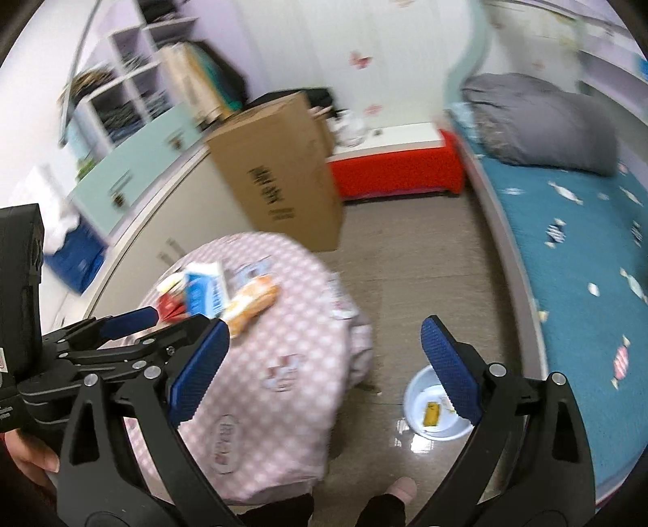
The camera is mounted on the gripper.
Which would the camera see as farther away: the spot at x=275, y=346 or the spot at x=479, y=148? Of the spot at x=275, y=346 and the spot at x=479, y=148, the more remote from the camera is the spot at x=479, y=148.
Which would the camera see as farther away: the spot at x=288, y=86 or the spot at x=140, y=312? Of the spot at x=288, y=86 and the spot at x=140, y=312, the more remote from the camera is the spot at x=288, y=86.
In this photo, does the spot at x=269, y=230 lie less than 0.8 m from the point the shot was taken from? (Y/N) N
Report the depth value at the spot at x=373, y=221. From where the picture was taken, the spot at x=373, y=221 is about 1.49 m away.
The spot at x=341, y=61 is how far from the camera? The spot at x=341, y=61 lies at roughly 1.21 m from the camera.
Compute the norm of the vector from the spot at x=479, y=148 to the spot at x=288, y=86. The actual distance between the spot at x=479, y=148 and the spot at x=288, y=86 is close to 1.21 m.
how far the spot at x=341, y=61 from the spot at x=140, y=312 The distance separating the spot at x=341, y=61 and the spot at x=140, y=312 is roughly 1.61 m.
